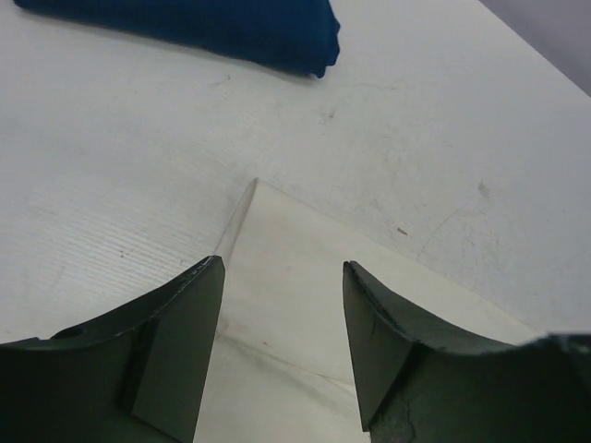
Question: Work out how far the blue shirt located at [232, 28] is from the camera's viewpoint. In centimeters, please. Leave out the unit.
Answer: 26.7

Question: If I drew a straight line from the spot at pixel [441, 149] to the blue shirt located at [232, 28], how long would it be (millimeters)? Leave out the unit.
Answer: 239

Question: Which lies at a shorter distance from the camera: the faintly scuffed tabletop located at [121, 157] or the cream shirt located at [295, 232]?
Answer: faintly scuffed tabletop

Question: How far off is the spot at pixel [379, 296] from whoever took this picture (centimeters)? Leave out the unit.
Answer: 10.1

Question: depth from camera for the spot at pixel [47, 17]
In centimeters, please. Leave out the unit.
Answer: 24.5

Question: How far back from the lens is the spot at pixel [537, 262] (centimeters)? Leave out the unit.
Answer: 40.5

